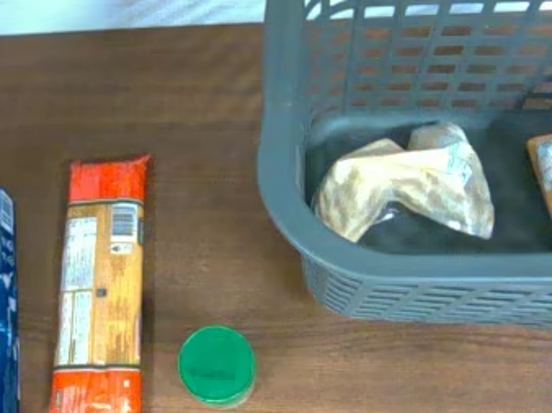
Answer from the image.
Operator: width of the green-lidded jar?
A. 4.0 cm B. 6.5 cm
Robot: B
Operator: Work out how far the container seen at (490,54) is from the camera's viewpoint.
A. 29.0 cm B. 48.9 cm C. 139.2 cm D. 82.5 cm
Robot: B
